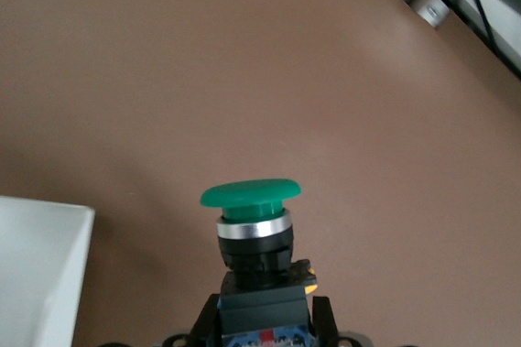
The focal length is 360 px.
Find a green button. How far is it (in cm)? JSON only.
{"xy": [247, 200], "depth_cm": 13.2}
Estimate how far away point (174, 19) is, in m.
0.380
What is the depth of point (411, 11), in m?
0.436
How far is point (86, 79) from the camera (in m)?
0.359
